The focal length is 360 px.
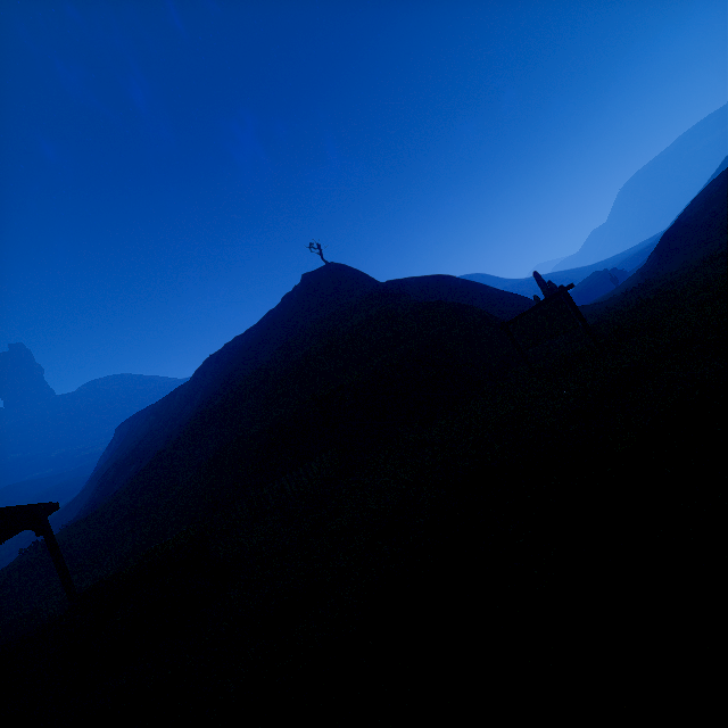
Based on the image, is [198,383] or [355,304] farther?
[198,383]

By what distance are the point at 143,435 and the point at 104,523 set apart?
31.9 m

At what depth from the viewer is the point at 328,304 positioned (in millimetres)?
39969

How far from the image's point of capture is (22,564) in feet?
71.1

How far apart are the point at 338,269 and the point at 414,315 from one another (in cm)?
2477

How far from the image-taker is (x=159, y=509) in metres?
21.1

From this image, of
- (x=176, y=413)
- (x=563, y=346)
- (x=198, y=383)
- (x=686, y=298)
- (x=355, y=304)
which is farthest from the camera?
(x=198, y=383)

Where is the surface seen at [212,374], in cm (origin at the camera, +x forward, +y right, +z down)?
(5084, -2121, 151)

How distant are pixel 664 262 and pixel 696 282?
2624 centimetres

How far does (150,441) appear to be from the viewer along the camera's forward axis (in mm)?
45906

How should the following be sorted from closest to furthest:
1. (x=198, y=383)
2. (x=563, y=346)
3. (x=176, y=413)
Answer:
(x=563, y=346)
(x=176, y=413)
(x=198, y=383)

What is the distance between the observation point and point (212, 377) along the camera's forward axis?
50594 millimetres

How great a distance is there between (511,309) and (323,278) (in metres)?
22.3

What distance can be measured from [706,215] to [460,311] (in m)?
28.9

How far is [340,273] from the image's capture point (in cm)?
4359

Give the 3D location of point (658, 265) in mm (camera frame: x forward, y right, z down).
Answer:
(35906, 29006, -9706)

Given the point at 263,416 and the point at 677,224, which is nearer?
the point at 263,416

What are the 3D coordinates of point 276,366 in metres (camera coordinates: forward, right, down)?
(29.80, -7.12, 0.23)

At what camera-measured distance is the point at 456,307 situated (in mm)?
20938

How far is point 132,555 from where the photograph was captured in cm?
1752

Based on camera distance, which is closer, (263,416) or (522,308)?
(263,416)

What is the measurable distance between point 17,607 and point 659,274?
49.2 meters

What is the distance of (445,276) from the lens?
132 ft
